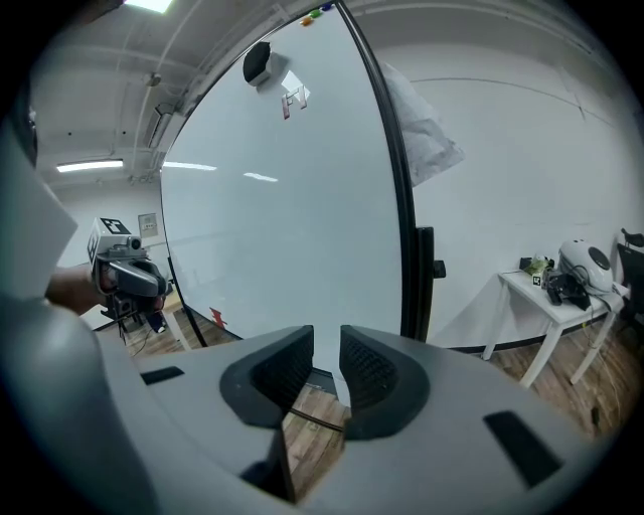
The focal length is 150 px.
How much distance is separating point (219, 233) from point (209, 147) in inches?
10.11

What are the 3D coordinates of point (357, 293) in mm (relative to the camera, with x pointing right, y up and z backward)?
(53, -63, -235)

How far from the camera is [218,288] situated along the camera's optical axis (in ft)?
1.440

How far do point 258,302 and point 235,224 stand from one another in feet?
0.646

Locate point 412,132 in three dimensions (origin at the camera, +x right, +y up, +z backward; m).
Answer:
(0.125, 0.175, -0.165)

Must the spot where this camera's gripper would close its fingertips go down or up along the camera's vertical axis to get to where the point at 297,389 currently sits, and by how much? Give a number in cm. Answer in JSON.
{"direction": "down", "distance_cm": 3.2}

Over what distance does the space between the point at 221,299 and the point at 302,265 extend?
384 millimetres

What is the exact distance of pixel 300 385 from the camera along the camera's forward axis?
0.258 feet

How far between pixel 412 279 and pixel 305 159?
23.9cm

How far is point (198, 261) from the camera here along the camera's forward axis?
475 mm

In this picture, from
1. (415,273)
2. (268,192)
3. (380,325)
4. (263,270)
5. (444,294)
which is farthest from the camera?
(444,294)

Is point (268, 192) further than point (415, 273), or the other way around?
point (268, 192)

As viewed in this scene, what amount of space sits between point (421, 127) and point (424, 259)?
189 millimetres

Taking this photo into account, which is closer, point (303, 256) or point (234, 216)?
point (303, 256)

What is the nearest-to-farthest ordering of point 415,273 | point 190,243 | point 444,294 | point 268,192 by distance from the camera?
point 415,273, point 268,192, point 444,294, point 190,243

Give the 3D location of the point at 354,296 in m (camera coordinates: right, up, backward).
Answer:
(0.049, -0.069, -0.239)

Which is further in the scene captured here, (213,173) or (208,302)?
(208,302)

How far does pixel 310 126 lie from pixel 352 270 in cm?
24.0

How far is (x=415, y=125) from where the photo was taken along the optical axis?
159 millimetres

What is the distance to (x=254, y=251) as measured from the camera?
315 mm

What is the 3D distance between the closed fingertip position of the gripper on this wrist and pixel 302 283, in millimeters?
174

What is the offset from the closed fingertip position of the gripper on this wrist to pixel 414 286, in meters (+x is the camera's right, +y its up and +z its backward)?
(0.129, 0.009, -0.082)

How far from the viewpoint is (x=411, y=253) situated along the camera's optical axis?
0.182 metres

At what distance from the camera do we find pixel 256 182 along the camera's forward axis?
0.883 feet

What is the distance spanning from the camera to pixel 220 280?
0.420 m

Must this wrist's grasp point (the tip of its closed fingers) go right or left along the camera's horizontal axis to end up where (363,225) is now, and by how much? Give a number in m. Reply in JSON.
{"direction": "right", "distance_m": 0.061}

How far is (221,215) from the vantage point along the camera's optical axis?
34.2 centimetres
